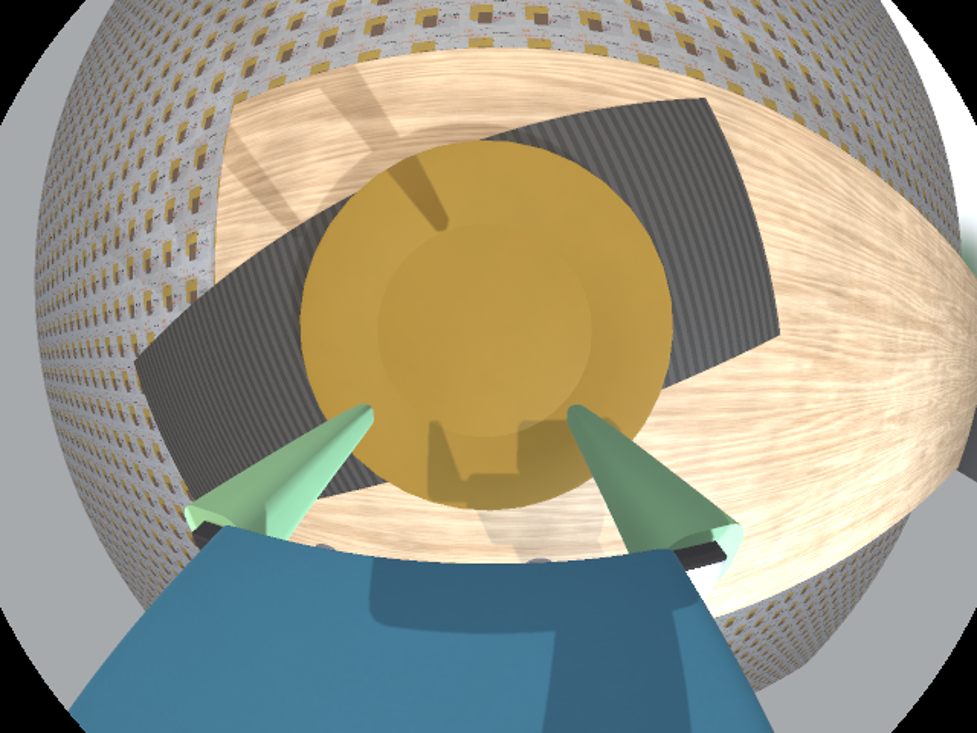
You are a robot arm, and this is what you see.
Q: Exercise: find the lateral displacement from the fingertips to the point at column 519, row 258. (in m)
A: 0.027 to the right
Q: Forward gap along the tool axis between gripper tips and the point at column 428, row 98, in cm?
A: 9.3
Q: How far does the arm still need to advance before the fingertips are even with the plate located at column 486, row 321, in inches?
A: 3.4
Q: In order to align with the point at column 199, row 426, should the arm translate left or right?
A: left
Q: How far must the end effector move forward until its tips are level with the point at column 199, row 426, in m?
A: 0.094
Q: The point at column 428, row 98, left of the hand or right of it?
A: left
